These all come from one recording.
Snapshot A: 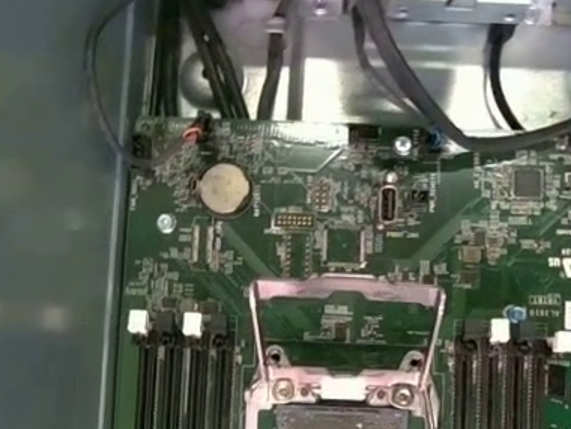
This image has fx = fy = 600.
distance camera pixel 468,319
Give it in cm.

21.6 cm

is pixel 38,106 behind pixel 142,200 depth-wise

no

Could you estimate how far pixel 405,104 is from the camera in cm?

25.6 cm

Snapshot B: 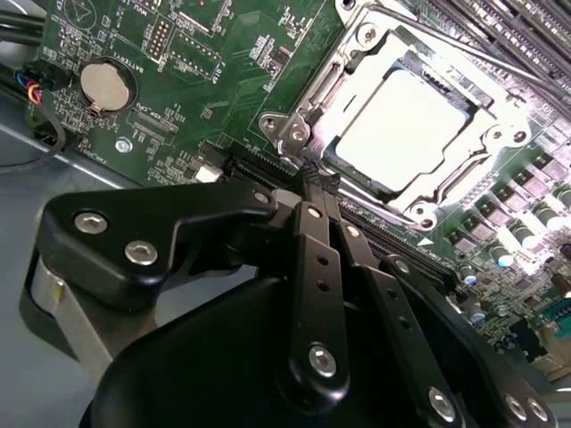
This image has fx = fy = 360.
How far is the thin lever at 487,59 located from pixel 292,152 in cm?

8.5 cm

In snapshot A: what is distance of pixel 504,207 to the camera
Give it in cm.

23.7 cm

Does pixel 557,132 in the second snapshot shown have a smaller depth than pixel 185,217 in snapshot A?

yes

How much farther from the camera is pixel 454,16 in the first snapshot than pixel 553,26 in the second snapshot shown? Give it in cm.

4.7 cm

